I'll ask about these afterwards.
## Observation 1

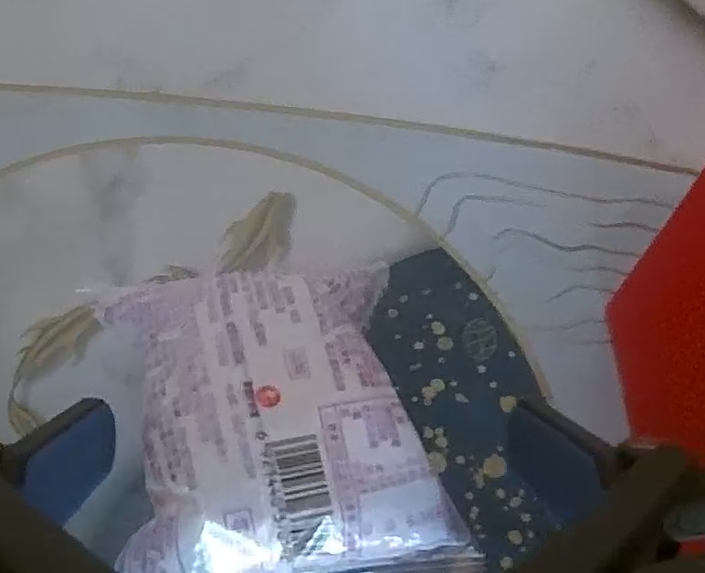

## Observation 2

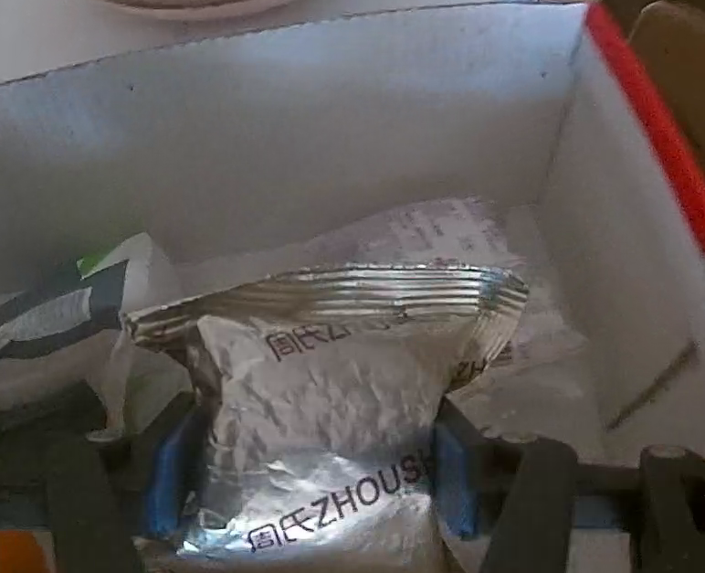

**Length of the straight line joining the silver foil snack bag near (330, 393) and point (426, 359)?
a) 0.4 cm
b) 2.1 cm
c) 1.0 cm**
b

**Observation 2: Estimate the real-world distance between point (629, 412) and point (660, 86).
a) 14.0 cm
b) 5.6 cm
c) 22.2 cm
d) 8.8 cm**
c

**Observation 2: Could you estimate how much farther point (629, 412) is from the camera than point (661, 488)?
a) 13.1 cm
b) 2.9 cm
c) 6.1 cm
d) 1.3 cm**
a

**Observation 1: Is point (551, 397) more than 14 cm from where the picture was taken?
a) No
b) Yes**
b

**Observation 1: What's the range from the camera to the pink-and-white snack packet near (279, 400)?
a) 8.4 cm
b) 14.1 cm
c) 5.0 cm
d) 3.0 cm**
b

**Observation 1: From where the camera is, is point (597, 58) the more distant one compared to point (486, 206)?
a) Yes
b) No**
a

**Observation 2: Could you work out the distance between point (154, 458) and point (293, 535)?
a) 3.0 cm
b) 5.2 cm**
a

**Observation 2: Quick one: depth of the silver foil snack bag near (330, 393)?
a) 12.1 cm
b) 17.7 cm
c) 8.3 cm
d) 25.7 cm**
a

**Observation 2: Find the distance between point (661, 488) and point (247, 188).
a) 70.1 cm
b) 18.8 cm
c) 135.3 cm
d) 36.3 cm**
b

